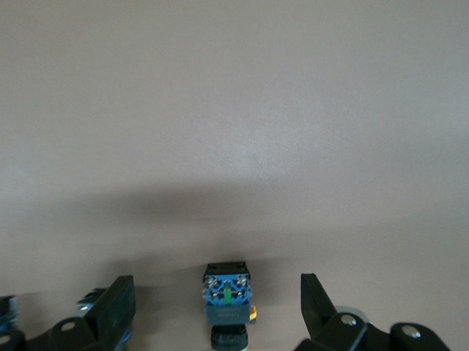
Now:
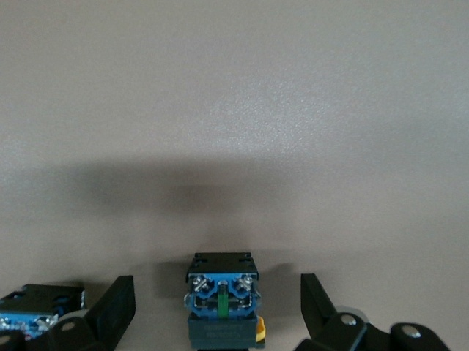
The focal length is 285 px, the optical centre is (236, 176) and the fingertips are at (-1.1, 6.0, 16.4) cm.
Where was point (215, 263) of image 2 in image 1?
[222, 269]
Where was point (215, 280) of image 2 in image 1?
[222, 279]
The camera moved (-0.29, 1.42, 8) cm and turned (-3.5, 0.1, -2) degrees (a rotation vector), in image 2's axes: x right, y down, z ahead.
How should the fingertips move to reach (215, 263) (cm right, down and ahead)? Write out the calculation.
In image 1: (222, 269)
Lens distortion: small, but there's too little parallax to triangulate reliably
Estimated depth ~ 14.7 cm
Right of the camera = (x - centre x) * depth / focal length = (215 - 236) * 14.7 / 285 = -1.1 cm
Down from the camera = (y - centre y) * depth / focal length = (263 - 176) * 14.7 / 285 = 4.5 cm
Offset = (right, down, depth) - fingertips = (-1.1, 4.5, 14.7) - (-1.1, 6.0, 16.4) = (0.0, -1.5, -1.7) cm
Between the fingers? maybe
